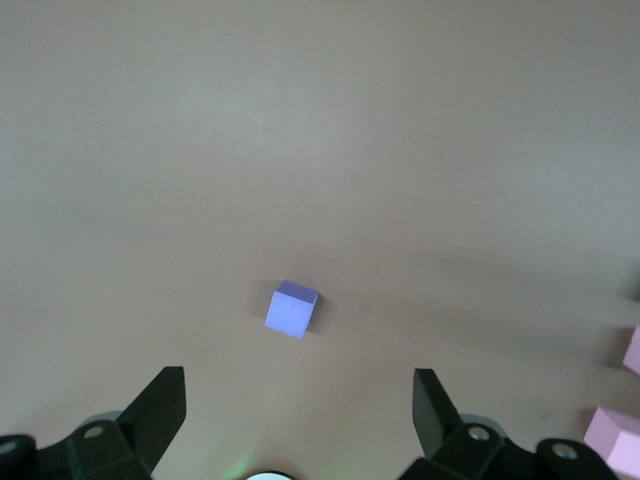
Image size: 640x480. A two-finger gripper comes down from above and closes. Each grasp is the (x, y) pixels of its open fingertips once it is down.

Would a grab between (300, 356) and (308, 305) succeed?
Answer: No

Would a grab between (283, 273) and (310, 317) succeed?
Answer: No

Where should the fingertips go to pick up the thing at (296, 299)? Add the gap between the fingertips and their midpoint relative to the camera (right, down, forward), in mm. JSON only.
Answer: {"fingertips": [[268, 299], [318, 316]], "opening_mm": 82, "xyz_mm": [-46, 100, 608]}

